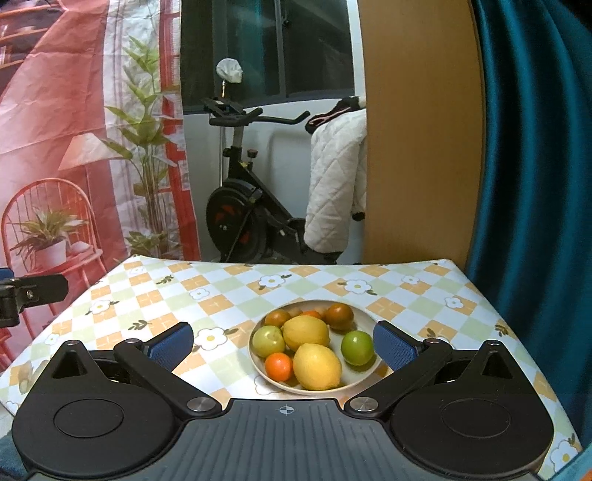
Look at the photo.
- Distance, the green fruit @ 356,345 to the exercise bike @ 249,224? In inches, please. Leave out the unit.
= 47.0
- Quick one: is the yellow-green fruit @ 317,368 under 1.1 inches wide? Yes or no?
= no
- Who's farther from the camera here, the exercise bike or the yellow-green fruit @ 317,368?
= exercise bike
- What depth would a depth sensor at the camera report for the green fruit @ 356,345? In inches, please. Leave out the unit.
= 13.5
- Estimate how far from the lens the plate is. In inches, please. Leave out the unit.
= 13.3
